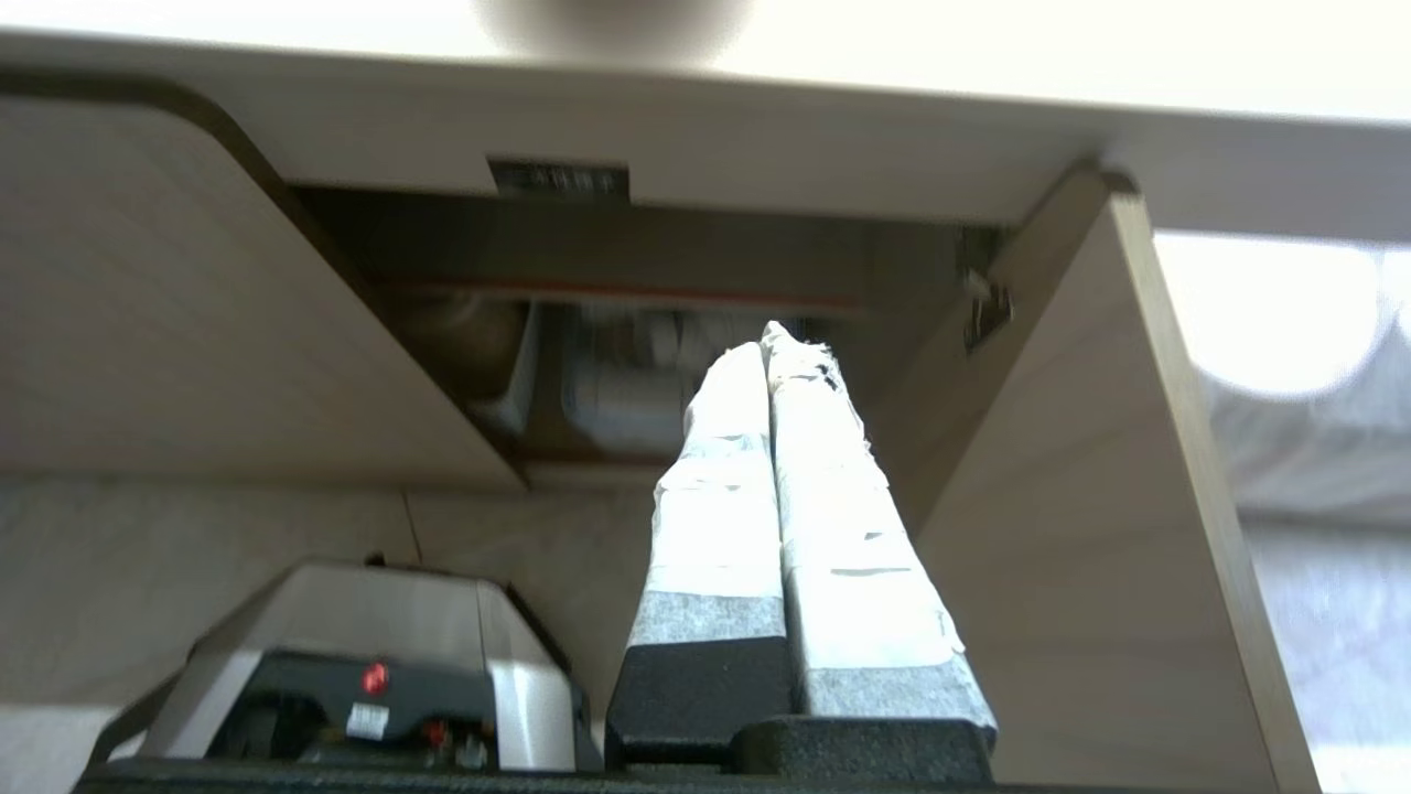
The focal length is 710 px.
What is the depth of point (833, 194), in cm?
35.8
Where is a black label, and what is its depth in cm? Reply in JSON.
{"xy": [526, 178], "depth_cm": 35.8}
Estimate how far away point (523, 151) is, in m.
0.335
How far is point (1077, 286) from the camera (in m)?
0.338
